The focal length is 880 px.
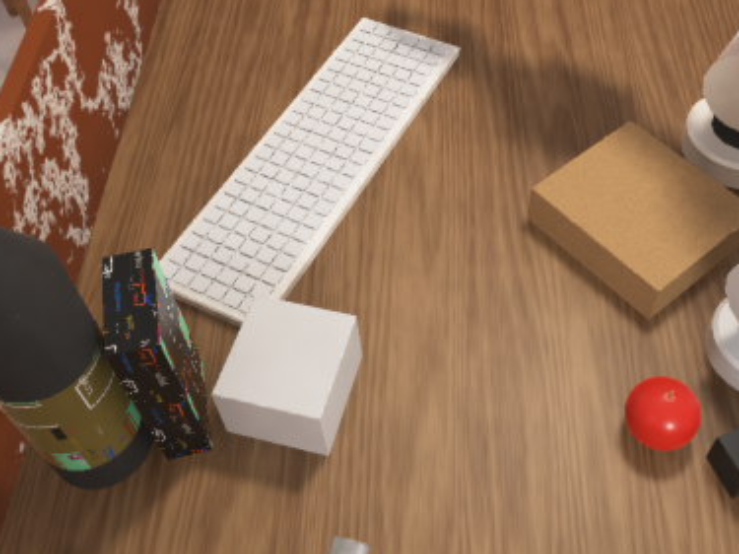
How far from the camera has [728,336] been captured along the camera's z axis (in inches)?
29.38

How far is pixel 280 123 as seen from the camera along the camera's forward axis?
95.6cm

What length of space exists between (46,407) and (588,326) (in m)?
0.466

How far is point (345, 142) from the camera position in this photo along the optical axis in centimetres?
93.3

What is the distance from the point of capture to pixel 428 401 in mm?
768

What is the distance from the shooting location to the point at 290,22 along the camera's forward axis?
1082mm

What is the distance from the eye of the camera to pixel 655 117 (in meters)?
0.950

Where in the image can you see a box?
(288,375)

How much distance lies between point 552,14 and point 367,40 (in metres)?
0.233

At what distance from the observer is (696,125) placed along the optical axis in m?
0.892

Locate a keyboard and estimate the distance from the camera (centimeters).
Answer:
(306,172), 91.2 centimeters

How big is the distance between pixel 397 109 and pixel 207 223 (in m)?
0.245

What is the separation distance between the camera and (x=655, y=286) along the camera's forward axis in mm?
766

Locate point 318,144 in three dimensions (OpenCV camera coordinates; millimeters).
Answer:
(-54, -141, 934)

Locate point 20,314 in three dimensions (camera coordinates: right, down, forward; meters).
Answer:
(-0.217, 0.023, 0.554)
